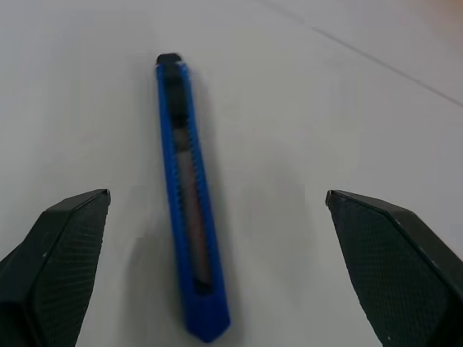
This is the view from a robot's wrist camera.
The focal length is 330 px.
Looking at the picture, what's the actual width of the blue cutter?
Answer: Around 1.5 cm across.
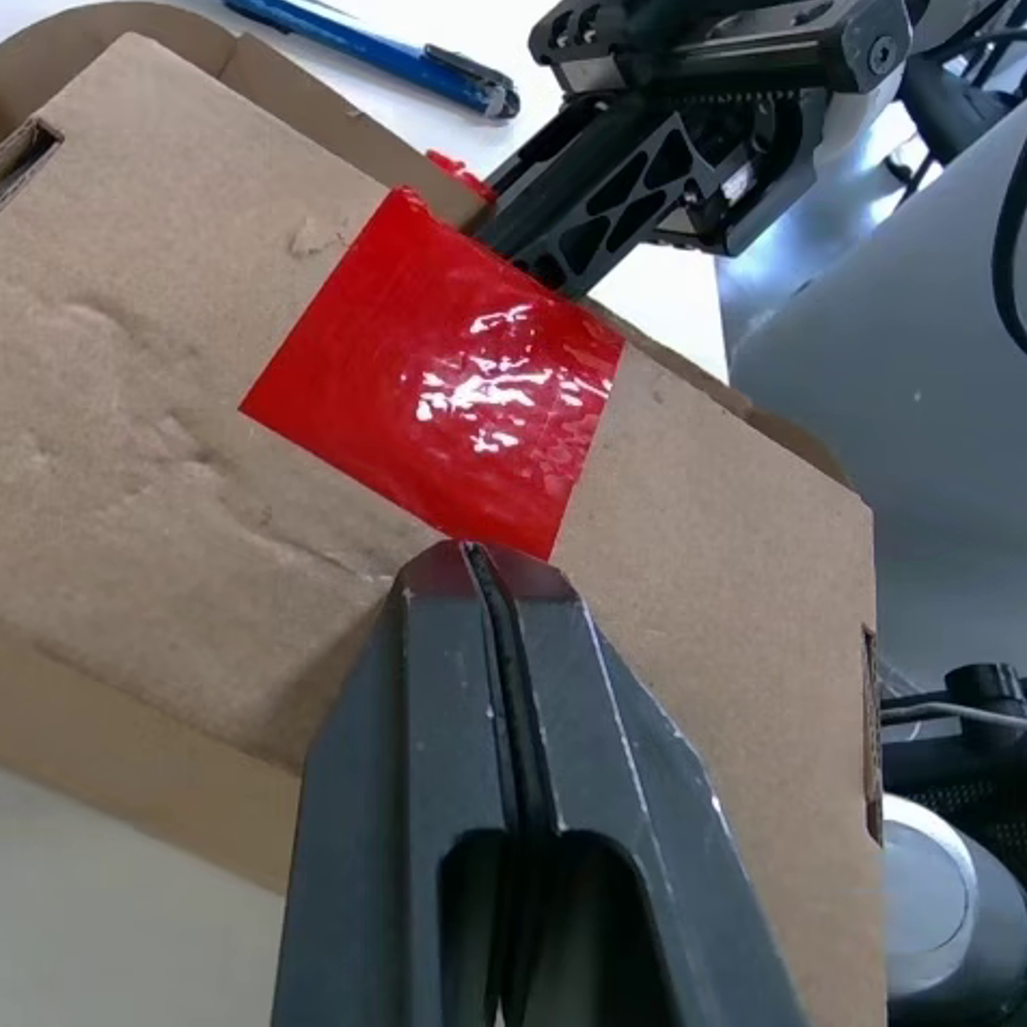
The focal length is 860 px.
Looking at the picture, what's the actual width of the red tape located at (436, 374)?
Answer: Around 4.5 cm across.
